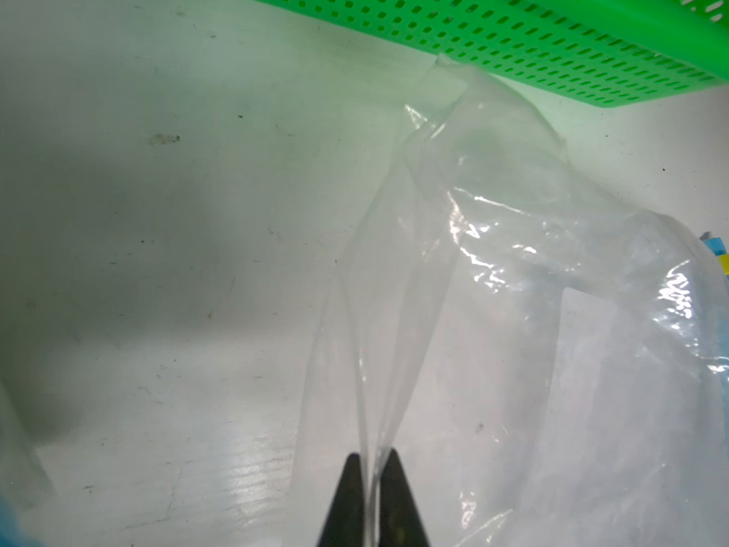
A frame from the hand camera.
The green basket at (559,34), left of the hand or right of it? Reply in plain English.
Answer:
Should be right.
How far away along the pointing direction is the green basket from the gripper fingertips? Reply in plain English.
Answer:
Close to 11.0 centimeters.
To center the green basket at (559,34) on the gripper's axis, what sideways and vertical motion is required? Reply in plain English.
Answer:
Shift 8.0 centimeters to the right and 10.3 centimeters up.
